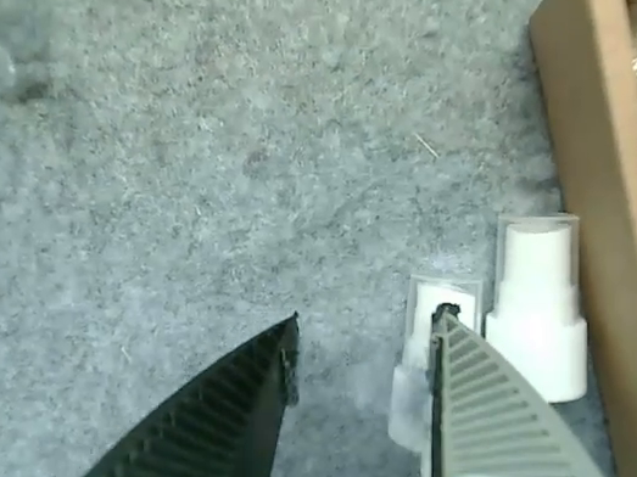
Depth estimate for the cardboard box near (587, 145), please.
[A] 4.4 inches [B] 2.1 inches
[A]
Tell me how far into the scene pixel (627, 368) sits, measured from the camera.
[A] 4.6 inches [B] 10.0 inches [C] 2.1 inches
[A]
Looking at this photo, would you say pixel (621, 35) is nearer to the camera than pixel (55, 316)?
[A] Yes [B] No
[A]
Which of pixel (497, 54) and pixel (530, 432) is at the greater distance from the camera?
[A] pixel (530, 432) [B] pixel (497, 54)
[B]
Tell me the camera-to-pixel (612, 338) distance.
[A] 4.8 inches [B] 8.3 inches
[A]
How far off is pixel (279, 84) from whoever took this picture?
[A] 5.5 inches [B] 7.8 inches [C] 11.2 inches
[A]
